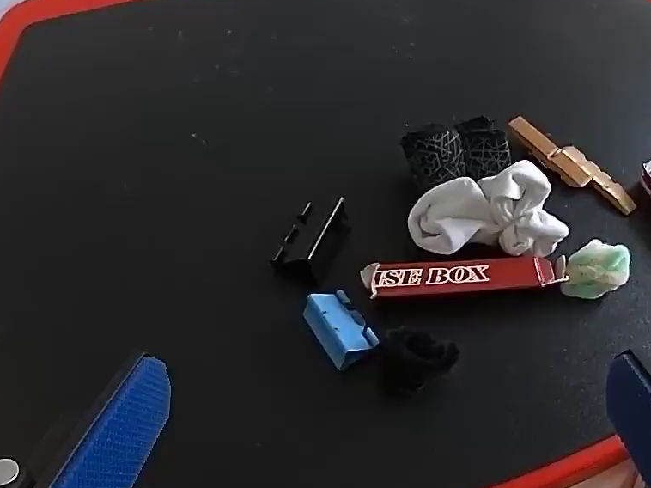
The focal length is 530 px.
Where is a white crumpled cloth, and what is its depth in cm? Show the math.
Location: (485, 211)
Endpoints: (412, 241), (544, 205)
Apparent span = sqrt((544 - 412)^2 + (241 - 205)^2) = 137 px
Actual span ≈ 6.4 cm
Distance = focal length * actual span / apparent span = 530 * 6.4 / 137 = 24.8 cm
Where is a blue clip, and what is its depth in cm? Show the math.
Location: (337, 329)
Endpoints: (316, 292), (360, 359)
Apparent span = sqrt((360 - 316)^2 + (359 - 292)^2) = 80 px
Actual span ≈ 3.5 cm
Distance = focal length * actual span / apparent span = 530 * 3.5 / 80 = 23.2 cm
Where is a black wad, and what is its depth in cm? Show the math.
Location: (416, 359)
Endpoints: (377, 375), (439, 340)
Apparent span = sqrt((439 - 377)^2 + (375 - 340)^2) = 71 px
Actual span ≈ 2.8 cm
Distance = focal length * actual span / apparent span = 530 * 2.8 / 71 = 20.9 cm
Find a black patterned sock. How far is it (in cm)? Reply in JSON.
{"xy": [455, 147], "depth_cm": 26.1}
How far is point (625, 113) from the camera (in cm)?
35.0
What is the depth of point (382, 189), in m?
0.284
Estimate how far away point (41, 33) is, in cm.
37.7
